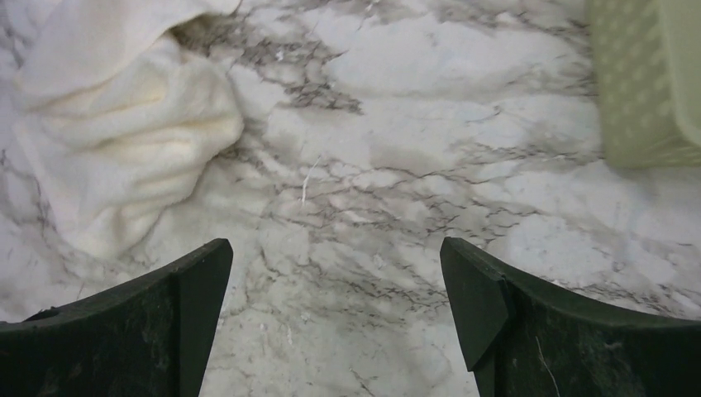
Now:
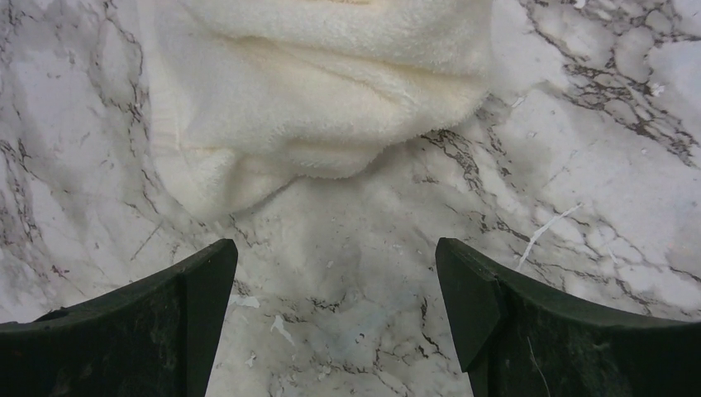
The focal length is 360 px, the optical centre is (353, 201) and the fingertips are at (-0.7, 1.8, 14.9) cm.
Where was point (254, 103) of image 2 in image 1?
[109, 174]
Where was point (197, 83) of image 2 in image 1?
[78, 183]
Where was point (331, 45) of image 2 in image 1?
[143, 127]
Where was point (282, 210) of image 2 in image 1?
[161, 236]
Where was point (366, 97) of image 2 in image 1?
[174, 146]
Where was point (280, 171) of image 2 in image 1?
[149, 210]
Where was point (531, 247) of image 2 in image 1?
[305, 190]
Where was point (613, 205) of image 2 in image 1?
[336, 149]
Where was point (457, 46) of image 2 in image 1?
[204, 102]
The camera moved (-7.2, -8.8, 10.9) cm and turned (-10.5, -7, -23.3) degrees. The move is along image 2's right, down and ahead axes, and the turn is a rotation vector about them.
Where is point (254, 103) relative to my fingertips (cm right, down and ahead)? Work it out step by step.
Match in image 1: (109, 174)
Lens distortion: small
Corrected for the turn = (109, 174) rotated by (10.5, 7, 23.3) degrees = (199, 26)
Shift in y = 26 − 103 = -77 px
Pixels from centre = 26 − 201 = -175 px
Depth = (focal length × move down − pixels from centre × move ahead) ÷ shift = (360 × (-8.8) − (-175) × 10.9) ÷ (-77) = (-3168 − (-1907.5)) ÷ (-77) = -1260.5 ÷ (-77) = 16.4 cm
Right of the camera = (x − centre x) × depth ÷ focal length = (254 − 353) × 16.4 ÷ 360 = -4.5 cm
Down from the camera = (y − centre y) × depth ÷ focal length = (103 − 201) × 16.4 ÷ 360 = -4.5 cm
Offset = (right, down, depth) − fingertips = (-4.5, -4.5, 16.4) − (-0.7, 1.8, 14.9) = (-3.8, -6.3, 1.5) cm
Between the fingers? no
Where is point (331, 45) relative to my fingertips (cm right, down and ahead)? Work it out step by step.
Match in image 1: (143, 127)
Lens distortion: small
Corrected for the turn = (143, 127) rotated by (10.5, 7, 23.3) degrees = (243, -9)
Shift in x = 243 − 331 = -88 px
Pixels from centre = 243 − 353 = -110 px
Depth = (focal length × move right − pixels from centre × move ahead) ÷ shift = (360 × (-7.2) − (-110) × 10.9) ÷ (-88) = (-2592 − (-1199)) ÷ (-88) = -1393 ÷ (-88) = 15.8 cm
Right of the camera = (x − centre x) × depth ÷ focal length = (331 − 353) × 15.8 ÷ 360 = -1.0 cm
Down from the camera = (y − centre y) × depth ÷ focal length = (45 − 201) × 15.8 ÷ 360 = -6.8 cm
Offset = (right, down, depth) − fingertips = (-1.0, -6.8, 15.8) − (-0.7, 1.8, 14.9) = (-0.3, -8.6, 0.9) cm
Between the fingers? no
